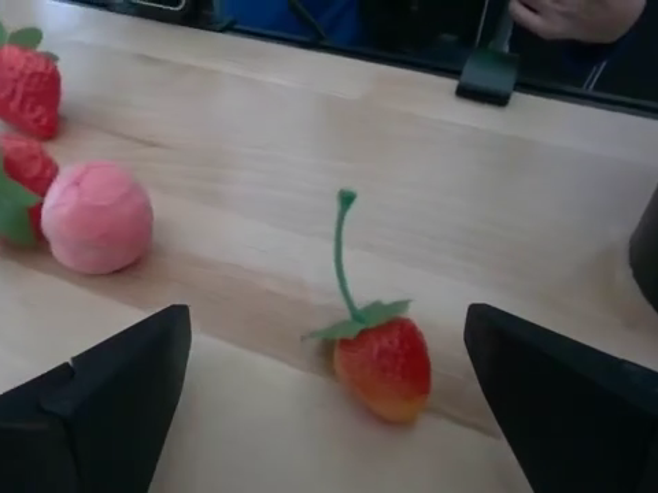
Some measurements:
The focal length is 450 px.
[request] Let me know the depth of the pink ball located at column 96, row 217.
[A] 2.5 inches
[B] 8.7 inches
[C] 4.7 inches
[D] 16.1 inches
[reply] [C] 4.7 inches
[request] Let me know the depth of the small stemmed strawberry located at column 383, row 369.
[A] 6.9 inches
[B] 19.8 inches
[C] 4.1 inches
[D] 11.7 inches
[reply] [C] 4.1 inches
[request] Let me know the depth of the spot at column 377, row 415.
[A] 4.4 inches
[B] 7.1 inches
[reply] [A] 4.4 inches
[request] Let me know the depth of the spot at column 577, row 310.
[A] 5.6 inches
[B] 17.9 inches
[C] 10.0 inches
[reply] [A] 5.6 inches
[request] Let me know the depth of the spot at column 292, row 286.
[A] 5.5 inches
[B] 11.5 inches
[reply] [A] 5.5 inches
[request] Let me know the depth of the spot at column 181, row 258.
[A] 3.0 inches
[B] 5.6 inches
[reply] [B] 5.6 inches
